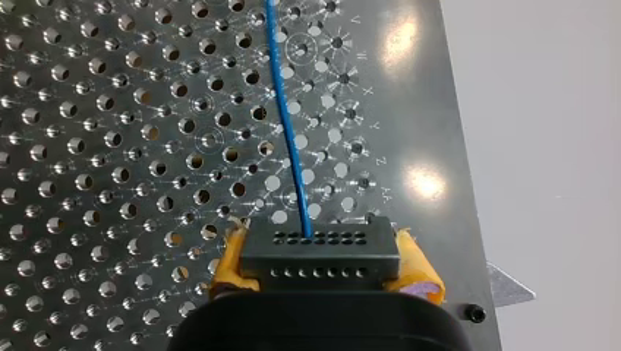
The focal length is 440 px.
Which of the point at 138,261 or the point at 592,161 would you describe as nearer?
the point at 138,261

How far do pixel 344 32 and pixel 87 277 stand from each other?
0.196m

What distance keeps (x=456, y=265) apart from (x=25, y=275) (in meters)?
0.239

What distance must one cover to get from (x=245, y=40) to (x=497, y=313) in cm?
22.3

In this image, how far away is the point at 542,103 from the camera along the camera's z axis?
0.268 m

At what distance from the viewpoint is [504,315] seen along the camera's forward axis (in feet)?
0.900

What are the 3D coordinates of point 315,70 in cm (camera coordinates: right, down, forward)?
(0.2, -6.5, 24.6)

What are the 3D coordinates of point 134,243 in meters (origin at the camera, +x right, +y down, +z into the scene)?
(-0.098, 0.031, 0.243)

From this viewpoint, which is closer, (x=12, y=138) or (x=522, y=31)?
(x=12, y=138)

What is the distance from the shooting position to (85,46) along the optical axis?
23.8 centimetres

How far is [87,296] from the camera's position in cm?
24.3

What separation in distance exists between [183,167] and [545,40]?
22.6 cm

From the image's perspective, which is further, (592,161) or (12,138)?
(592,161)

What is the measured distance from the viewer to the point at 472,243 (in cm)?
25.5

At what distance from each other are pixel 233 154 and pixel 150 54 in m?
0.070

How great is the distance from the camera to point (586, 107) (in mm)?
270

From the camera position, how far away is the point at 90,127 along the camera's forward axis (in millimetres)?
241

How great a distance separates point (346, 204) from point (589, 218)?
15.4cm

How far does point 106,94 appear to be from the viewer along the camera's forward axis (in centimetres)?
24.0

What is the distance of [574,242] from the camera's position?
274mm

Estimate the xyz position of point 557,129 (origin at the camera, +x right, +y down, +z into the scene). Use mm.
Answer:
(149, -36, 270)
